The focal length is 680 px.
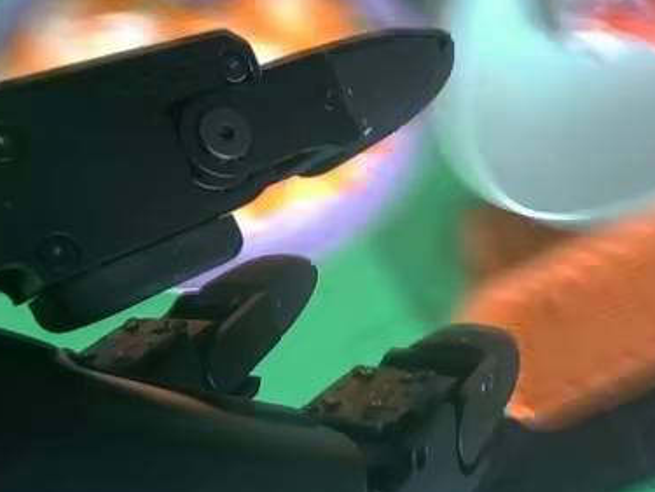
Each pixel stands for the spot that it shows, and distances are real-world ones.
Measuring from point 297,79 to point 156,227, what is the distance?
2.5 cm

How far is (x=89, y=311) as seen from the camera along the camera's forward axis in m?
0.077

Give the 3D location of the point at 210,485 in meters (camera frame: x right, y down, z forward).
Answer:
(-0.011, 0.022, 0.061)

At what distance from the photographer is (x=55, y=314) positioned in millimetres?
78

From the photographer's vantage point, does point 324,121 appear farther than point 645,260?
No

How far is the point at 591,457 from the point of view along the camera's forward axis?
88.1cm

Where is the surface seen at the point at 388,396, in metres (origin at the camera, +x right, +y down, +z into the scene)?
(0.009, 0.023, 0.101)

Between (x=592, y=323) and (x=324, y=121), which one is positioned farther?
(x=592, y=323)

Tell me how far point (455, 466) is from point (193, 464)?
59 millimetres

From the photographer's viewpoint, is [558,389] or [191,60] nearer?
[191,60]

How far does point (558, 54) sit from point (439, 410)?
0.274 metres

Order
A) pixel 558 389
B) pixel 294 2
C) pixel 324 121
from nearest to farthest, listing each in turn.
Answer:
pixel 324 121, pixel 294 2, pixel 558 389

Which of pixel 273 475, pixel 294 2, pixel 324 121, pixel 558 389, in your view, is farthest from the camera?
pixel 558 389

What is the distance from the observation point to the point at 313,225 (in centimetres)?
36.6

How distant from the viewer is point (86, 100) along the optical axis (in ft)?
0.244

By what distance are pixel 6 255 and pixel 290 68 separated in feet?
0.128

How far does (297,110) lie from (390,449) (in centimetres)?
4.7

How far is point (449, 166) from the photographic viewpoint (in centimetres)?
38.5

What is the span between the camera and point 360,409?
9.8cm

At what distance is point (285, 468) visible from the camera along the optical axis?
6.7 cm

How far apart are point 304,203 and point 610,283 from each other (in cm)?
25.8

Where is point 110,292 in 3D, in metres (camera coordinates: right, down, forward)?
(-0.024, 0.005, 0.078)

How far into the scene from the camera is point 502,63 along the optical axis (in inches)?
12.39
